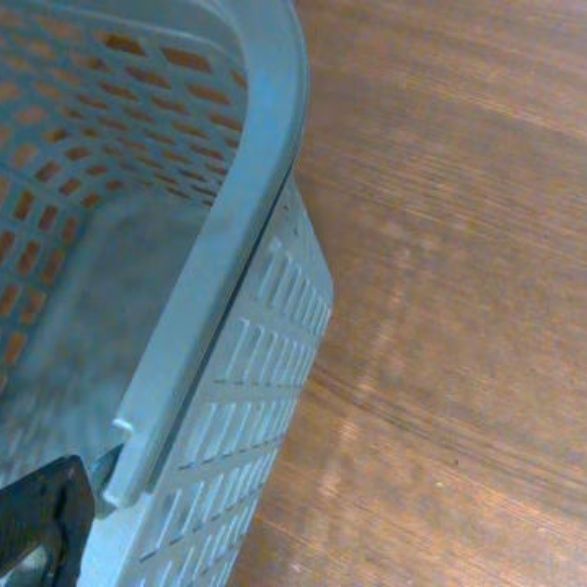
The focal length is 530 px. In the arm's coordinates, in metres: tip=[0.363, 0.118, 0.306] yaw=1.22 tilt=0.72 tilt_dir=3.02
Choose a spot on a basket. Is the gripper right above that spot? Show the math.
Basket: pixel (83, 282)
Spot straight below the gripper: (433, 442)
Error right in the picture: about -0.285 m
Error up in the picture: about 0.124 m
Picture right, in the arm's axes = (cos(yaw), sin(yaw)) = (cos(1.22), sin(1.22)) = (0.344, 0.939)
Picture up, in the arm's axes = (-sin(yaw), cos(yaw)) = (-0.939, 0.344)
Move = error right * picture right + error up * picture up = -0.285 * (0.344, 0.939) + 0.124 * (-0.939, 0.344) = (-0.214, -0.225) m
New position = tip + move = (0.363, 0.118) + (-0.214, -0.225) = (0.149, -0.107) m
Length of the move = sqrt((-0.214)^2 + (-0.225)^2) = 0.311 m
Lined up (within 0.02 m)? 0.311 >= 0.02, so no
